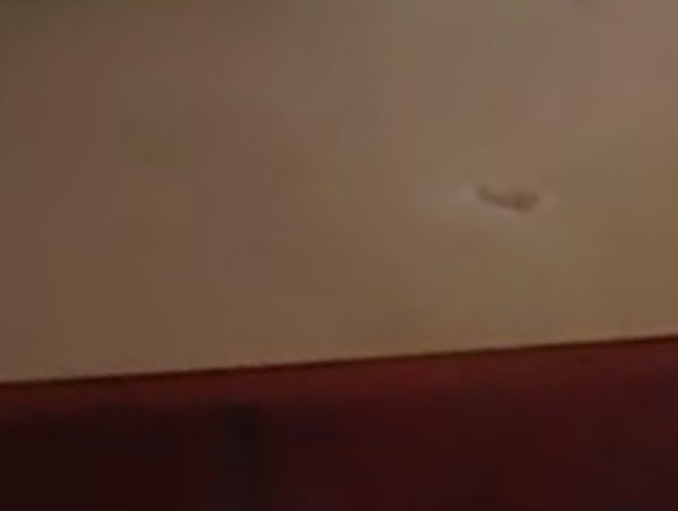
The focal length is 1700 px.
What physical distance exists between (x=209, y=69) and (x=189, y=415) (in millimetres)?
229

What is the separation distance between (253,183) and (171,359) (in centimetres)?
16.4

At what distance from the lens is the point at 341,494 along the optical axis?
1.114 metres

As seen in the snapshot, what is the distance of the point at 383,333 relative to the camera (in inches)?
44.92

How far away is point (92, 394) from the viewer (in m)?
1.095

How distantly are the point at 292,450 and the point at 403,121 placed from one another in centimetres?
23.0

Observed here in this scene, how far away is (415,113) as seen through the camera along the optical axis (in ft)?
3.342

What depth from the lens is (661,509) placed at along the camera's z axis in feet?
3.703

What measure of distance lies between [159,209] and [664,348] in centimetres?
34.6

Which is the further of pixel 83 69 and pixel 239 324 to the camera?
pixel 239 324

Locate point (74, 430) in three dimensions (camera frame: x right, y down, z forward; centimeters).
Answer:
(-16.9, 11.2, 110.2)

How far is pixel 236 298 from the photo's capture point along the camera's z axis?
1.138m

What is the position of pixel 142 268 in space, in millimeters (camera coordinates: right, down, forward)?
(-131, 9, 1137)

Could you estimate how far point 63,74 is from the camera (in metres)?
1.046

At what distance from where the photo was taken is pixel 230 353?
45.78 inches

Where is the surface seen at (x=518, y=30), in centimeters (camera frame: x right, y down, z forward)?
(10.7, -13.4, 100.5)

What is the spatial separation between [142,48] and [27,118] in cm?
10.6

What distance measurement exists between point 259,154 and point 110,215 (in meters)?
0.122

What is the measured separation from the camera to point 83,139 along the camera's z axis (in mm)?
1083
